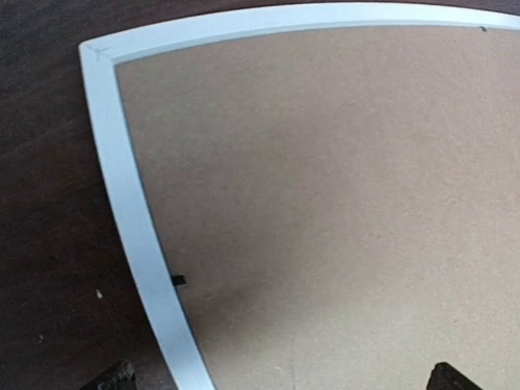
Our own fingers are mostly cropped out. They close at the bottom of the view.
Does the brown board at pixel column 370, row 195 appear on the left or right relative to the tool tip?
right
How far must you still advance to be level with the brown board?
11cm
